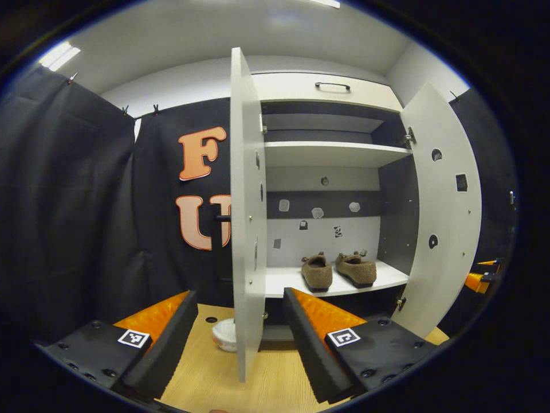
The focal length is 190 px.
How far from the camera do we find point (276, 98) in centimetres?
45.8

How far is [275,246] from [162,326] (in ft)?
2.24

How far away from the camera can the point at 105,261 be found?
578 millimetres

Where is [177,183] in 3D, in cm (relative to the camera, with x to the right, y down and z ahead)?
(-52.2, -14.7, 88.1)

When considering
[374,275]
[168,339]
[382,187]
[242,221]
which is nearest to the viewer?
[168,339]

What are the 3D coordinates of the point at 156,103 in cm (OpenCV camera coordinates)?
(-80.9, -87.8, 93.1)

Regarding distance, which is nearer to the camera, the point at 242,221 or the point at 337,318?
the point at 337,318

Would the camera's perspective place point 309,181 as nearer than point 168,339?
No

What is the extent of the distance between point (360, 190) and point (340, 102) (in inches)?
16.91

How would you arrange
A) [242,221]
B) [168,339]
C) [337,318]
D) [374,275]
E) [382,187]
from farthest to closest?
[382,187]
[374,275]
[242,221]
[337,318]
[168,339]

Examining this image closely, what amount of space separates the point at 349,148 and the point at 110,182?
109.5cm

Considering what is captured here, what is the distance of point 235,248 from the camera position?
19.8 centimetres

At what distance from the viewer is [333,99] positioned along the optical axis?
0.46 m

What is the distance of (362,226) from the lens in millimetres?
747

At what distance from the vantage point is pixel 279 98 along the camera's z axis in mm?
458

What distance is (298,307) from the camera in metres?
0.11

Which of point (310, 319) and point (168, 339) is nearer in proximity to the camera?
point (168, 339)

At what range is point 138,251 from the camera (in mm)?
827

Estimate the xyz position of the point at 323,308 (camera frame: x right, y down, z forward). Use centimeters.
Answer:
(3.8, 7.9, 10.8)

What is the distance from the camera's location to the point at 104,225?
2.005 ft

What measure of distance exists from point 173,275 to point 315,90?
1202mm

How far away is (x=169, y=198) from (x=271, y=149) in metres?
0.69

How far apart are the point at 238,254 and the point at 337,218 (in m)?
0.63
